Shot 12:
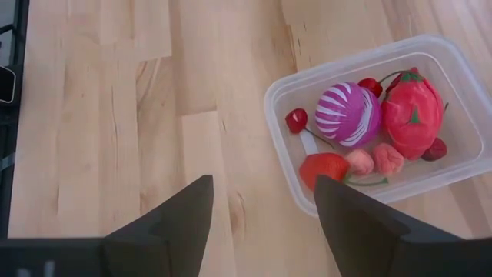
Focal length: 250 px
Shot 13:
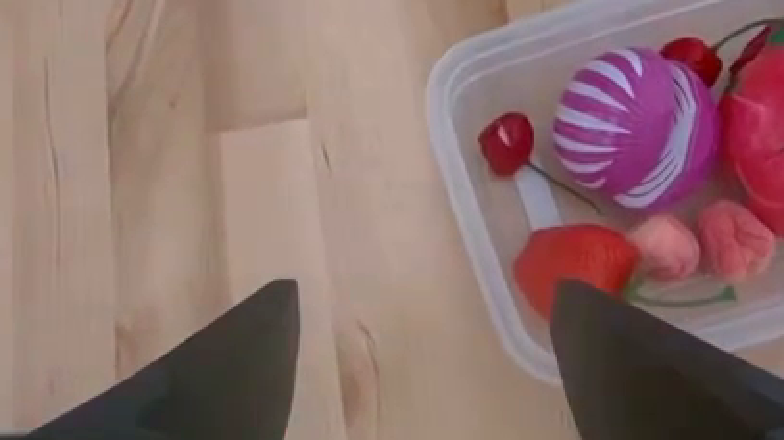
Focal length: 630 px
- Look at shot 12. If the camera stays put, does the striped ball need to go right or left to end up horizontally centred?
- left
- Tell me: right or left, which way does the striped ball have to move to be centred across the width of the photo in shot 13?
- left
